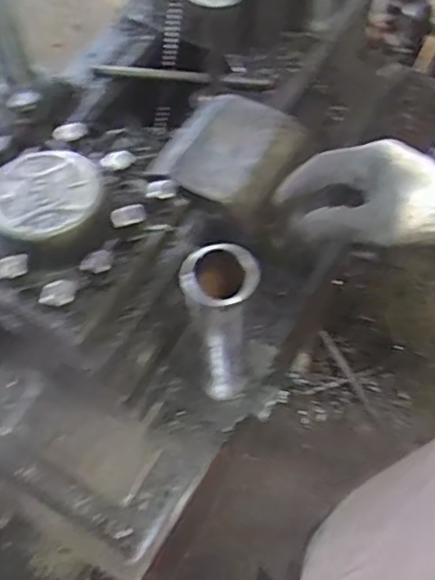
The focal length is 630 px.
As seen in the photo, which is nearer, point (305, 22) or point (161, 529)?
point (161, 529)

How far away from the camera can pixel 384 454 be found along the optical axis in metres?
1.451

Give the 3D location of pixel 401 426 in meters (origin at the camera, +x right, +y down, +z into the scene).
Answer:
(0.436, 0.326, 1.479)

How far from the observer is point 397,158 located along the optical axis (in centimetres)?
46.4

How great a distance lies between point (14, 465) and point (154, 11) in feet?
2.127

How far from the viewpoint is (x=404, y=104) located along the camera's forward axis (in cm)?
127.7

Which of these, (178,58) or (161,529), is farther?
(178,58)

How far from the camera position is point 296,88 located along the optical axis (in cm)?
89.2

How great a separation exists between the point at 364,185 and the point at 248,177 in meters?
0.192

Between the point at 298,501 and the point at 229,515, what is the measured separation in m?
0.165

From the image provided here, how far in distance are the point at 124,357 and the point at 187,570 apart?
0.982 metres

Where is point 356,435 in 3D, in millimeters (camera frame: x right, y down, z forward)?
(327, 343, 1461)

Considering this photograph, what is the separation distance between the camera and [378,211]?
45.6 cm

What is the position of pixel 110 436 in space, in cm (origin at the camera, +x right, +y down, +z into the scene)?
(-10.3, 14.1, 60.0)

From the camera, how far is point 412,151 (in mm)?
478

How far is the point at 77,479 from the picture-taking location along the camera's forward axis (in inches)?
23.15

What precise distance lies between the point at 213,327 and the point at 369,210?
14.8 cm

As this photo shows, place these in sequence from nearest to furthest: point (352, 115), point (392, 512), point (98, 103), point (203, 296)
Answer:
point (392, 512), point (203, 296), point (98, 103), point (352, 115)

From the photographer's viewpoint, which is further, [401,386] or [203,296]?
[401,386]

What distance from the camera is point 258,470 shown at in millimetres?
1455

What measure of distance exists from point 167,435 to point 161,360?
0.249ft

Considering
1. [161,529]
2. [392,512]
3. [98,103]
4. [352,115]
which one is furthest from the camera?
[352,115]

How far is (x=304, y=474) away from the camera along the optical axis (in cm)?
145.6
